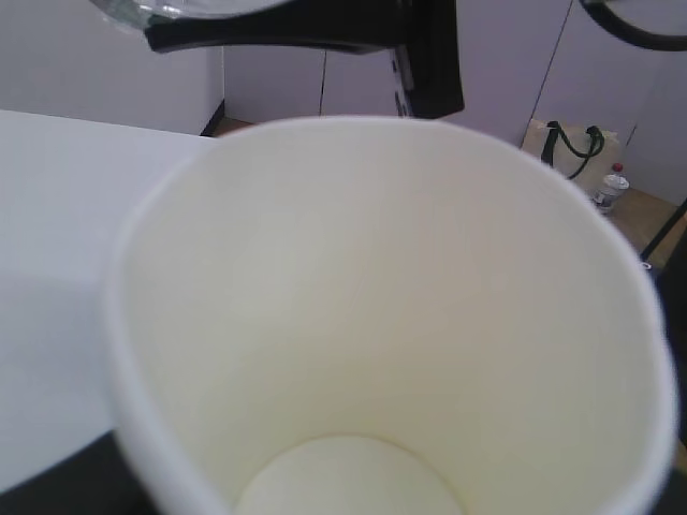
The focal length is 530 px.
Q1. What's the distance from my viewpoint to the surface at (590,58)? [millimeters] A rough figure will do. Spell it out.
A1. One thousand eight hundred twelve millimetres

Q2. Of the surface at (71,393) and the surface at (31,50), which is a longer way from the camera?
A2. The surface at (31,50)

Q3. How much distance separates the camera from the surface at (137,130)? [millimeters] A rough figure will do. Spell it out.
A3. Four hundred forty-eight millimetres

Q4. Identify whichever of the surface at (155,159) and the surface at (261,86) lies farther from the camera.
A4. The surface at (261,86)

Q5. Tell me how far into the scene the surface at (42,356) sits, measured from the camera. [millimeters] A rough figure will do. Spell it out.
A5. Two hundred fifty-seven millimetres

